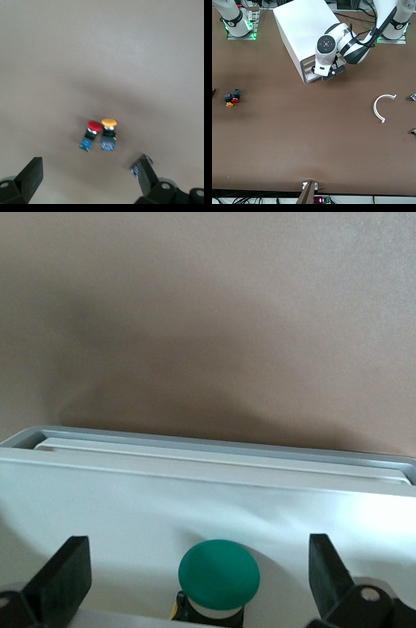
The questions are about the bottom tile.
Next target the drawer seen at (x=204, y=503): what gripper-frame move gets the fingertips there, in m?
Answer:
right 0.000, up 0.012 and forward 0.016
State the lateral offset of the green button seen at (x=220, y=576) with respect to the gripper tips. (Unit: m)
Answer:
right 0.008
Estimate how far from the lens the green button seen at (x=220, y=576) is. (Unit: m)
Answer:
0.167
